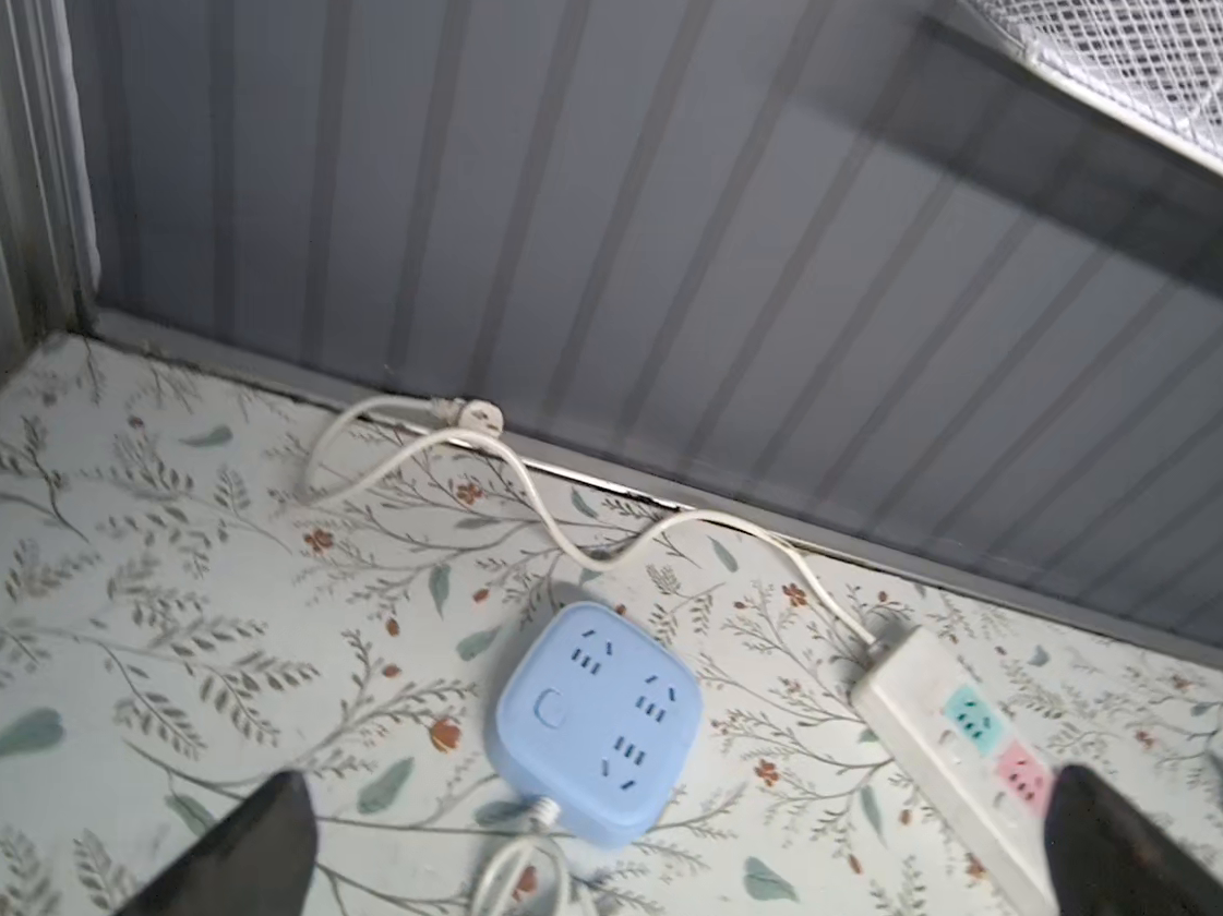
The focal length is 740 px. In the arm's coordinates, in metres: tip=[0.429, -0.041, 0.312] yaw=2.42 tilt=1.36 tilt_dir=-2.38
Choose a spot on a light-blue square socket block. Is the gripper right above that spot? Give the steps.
Light-blue square socket block: pixel (601, 724)
Going straight down, the gripper lands: below the image
Offset right in the image ≈ 0.070 m
Offset up in the image ≈ 0.151 m
Image right, in the arm's axes = (cos(yaw), sin(yaw)) = (cos(2.42), sin(2.42)) = (-0.751, 0.661)
Image up, in the arm's axes = (-sin(yaw), cos(yaw)) = (-0.661, -0.751)
Move = offset right · image right + offset up · image up = 0.070 · (-0.751, 0.661) + 0.151 · (-0.661, -0.751) = (-0.152, -0.067) m
Goal = tip + move = (0.429, -0.041) + (-0.152, -0.067) = (0.277, -0.108) m
Distance to move = √((-0.152)² + (-0.067)²) = 0.166 m
Lined up (within 0.02 m)? 0.166 ≥ 0.02, so no
